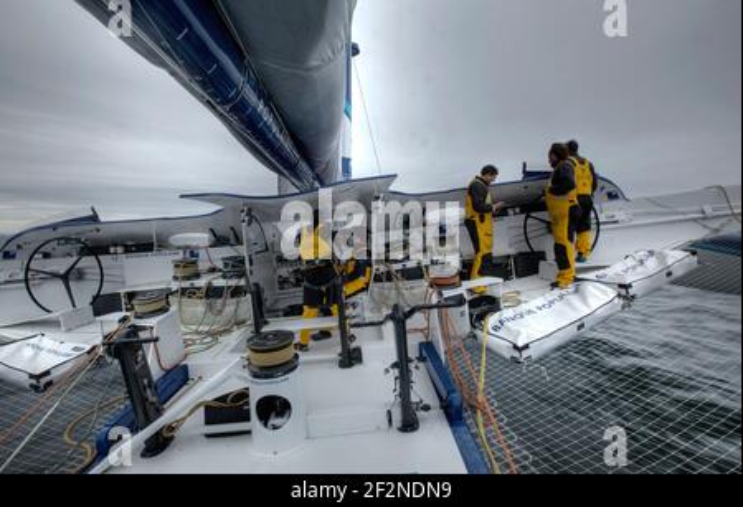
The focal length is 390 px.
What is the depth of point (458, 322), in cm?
399.1
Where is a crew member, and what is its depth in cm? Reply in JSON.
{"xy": [562, 212], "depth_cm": 488.8}
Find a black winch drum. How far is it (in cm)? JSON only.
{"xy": [271, 354], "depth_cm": 256.7}
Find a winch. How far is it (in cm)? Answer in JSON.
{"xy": [276, 393], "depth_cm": 258.1}
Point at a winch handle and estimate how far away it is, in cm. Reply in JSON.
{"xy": [436, 306], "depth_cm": 257.4}
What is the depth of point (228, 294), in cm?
528.0
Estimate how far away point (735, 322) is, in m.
1.194
